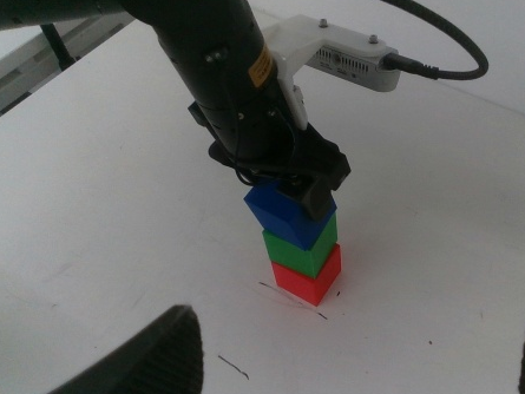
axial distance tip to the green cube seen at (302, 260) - 331 mm
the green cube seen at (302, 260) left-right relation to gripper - left
